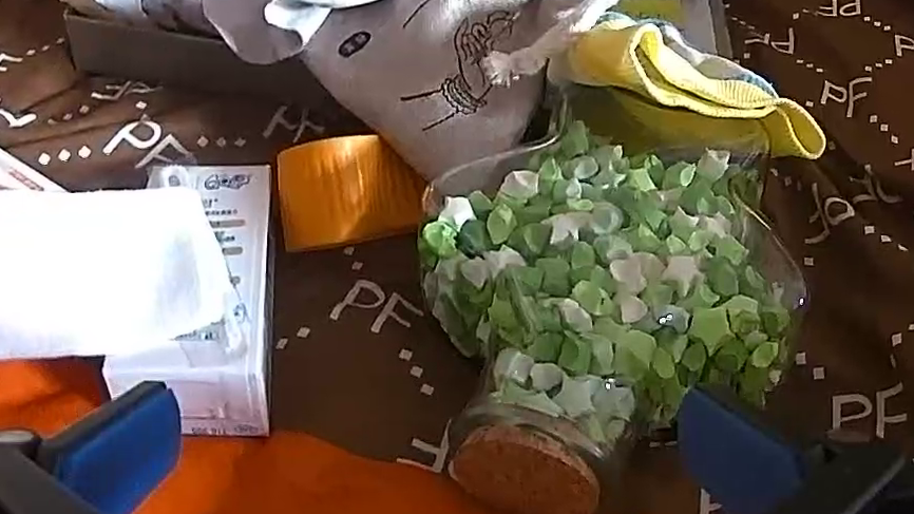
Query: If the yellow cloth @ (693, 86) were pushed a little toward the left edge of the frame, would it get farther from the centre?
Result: no
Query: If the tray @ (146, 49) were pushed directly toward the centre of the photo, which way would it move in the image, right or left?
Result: right
